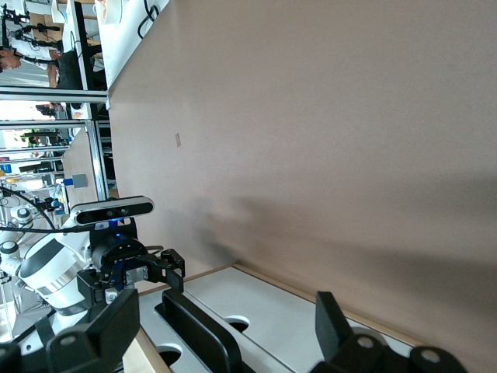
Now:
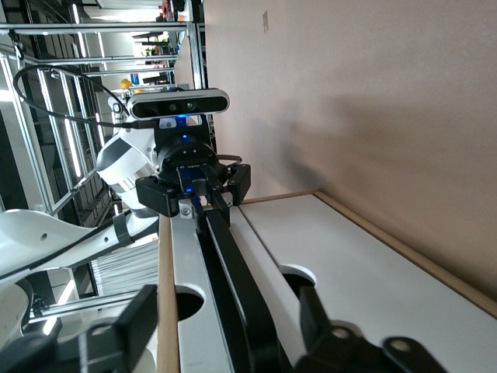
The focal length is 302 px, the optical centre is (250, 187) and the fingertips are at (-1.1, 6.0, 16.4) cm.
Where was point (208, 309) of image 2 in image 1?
[187, 354]
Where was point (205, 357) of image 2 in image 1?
out of view
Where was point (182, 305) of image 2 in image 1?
[166, 359]
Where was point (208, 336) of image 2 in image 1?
[194, 369]
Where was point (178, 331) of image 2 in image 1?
[171, 370]
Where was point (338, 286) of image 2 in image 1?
[263, 321]
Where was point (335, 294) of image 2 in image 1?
[262, 327]
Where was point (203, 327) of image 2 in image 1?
[190, 368]
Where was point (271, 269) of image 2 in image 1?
[219, 321]
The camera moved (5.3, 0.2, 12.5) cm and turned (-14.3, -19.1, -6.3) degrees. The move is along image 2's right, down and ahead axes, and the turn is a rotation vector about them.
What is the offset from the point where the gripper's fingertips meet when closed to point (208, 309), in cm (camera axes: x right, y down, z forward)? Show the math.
In image 1: (187, 354)
Lens distortion: small
Without the rotation = (187, 354) rotated by (14.3, 19.1, 6.3) degrees = (278, 262)
Disparity in x = 278 - 208 = 70 px
Pixels from centre = 278 - 250 = 28 px
Depth = (focal length × move right - pixels from centre × move ahead) / disparity = (302 × 5.3 - 28 × 12.5) / 70 = (1600.6 - 350) / 70 = 1250.6 / 70 = 17.9 cm
Right of the camera = (x - centre x) × depth / focal length = (208 - 250) × 17.9 / 302 = -2.5 cm
Down from the camera = (y - centre y) × depth / focal length = (309 - 187) × 17.9 / 302 = 7.2 cm
Offset = (right, down, depth) - fingertips = (-2.5, 7.2, 17.9) - (-1.1, 6.0, 16.4) = (-1.4, 1.2, 1.5) cm
Is that point where the fingertips would close? maybe
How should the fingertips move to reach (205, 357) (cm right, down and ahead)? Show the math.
In image 1: out of view, so can't triangulate
Estimated depth ≈ 15.0 cm
Right of the camera = (x - centre x) × depth / focal length = (205 - 250) × 15.0 / 302 = -2.2 cm
Down from the camera = (y - centre y) × depth / focal length = (357 - 187) × 15.0 / 302 = 8.4 cm
Offset = (right, down, depth) - fingertips = (-2.2, 8.4, 15.0) - (-1.1, 6.0, 16.4) = (-1.1, 2.4, -1.4) cm
Is that point where the fingertips would close? no
